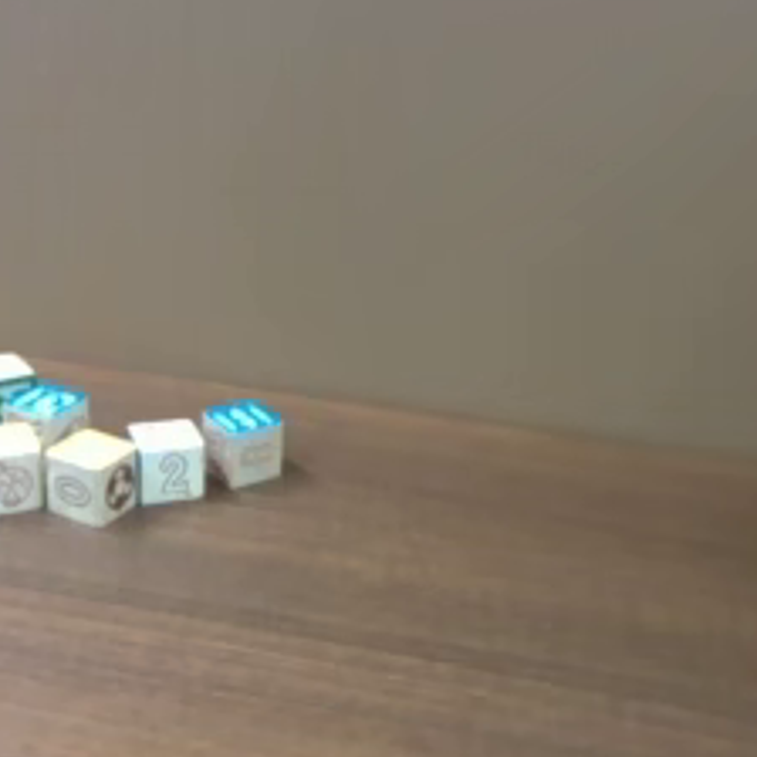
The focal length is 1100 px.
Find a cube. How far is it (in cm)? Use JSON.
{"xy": [92, 457], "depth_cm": 48.6}
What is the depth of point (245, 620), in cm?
43.8
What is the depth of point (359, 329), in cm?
63.0
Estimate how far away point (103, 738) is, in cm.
36.7
